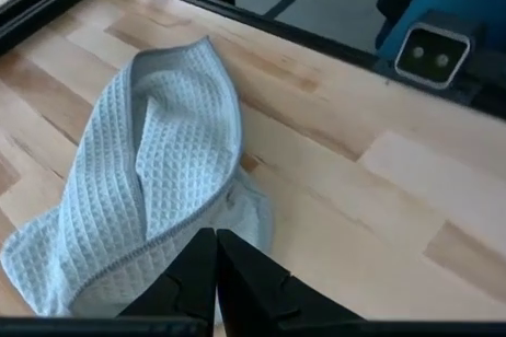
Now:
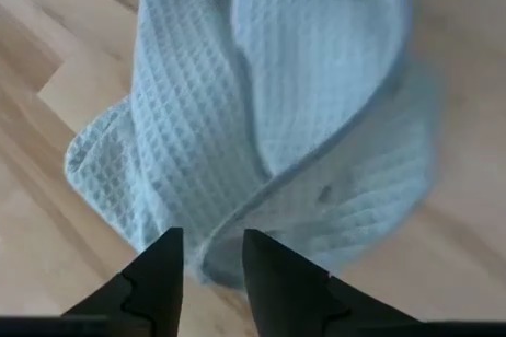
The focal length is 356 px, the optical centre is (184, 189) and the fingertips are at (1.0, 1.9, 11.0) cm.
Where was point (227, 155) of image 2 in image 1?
[121, 248]
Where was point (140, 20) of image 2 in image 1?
[78, 152]
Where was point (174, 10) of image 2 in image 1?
[103, 148]
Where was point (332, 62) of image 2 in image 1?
[196, 187]
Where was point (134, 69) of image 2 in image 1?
[66, 184]
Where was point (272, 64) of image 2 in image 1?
[158, 185]
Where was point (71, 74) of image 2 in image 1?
[25, 187]
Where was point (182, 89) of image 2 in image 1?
[94, 198]
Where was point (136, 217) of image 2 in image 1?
[48, 296]
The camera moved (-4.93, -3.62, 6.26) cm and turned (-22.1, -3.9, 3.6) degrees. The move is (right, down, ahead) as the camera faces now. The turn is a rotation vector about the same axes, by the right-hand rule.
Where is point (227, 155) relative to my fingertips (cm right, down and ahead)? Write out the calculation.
In image 1: (121, 248)
Lens distortion: small
Without the rotation = (121, 248) rotated by (22.1, 3.9, -3.6) degrees = (145, 112)
Disparity in x = 145 − 227 = -82 px
Pixels from centre = 145 − 184 = -39 px
Depth = (focal length × move right − pixels from centre × move ahead) ÷ disparity = (356 × (-4.93) − (-39) × 6.26) ÷ (-82) = (-1755.08 − (-244.14)) ÷ (-82) = -1510.94 ÷ (-82) = 18.4 cm
Right of the camera = (x − centre x) × depth ÷ focal length = (227 − 184) × 18.4 ÷ 356 = 2.2 cm
Down from the camera = (y − centre y) × depth ÷ focal length = (155 − 189) × 18.4 ÷ 356 = -1.8 cm
Offset = (right, down, depth) − fingertips = (2.2, -1.8, 18.4) − (1.0, 1.9, 11.0) = (1.2, -3.7, 7.4) cm
Would closing now pinch that exact spot? no
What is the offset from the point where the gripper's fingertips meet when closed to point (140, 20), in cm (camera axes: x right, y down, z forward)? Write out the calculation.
In image 1: (78, 152)
Lens distortion: small
Without the rotation = (78, 152) rotated by (22.1, 3.9, -3.6) degrees = (86, 9)
Disparity in x = 86 − 140 = -54 px
Pixels from centre = 86 − 184 = -98 px
Depth = (focal length × move right − pixels from centre × move ahead) ÷ disparity = (356 × (-4.93) − (-98) × 6.26) ÷ (-54) = (-1755.08 − (-613.48)) ÷ (-54) = -1141.6 ÷ (-54) = 21.1 cm
Right of the camera = (x − centre x) × depth ÷ focal length = (140 − 184) × 21.1 ÷ 356 = -2.6 cm
Down from the camera = (y − centre y) × depth ÷ focal length = (20 − 189) × 21.1 ÷ 356 = -10.0 cm
Offset = (right, down, depth) − fingertips = (-2.6, -10.0, 21.1) − (1.0, 1.9, 11.0) = (-3.6, -11.9, 10.1) cm
Would closing now pinch that exact spot? no
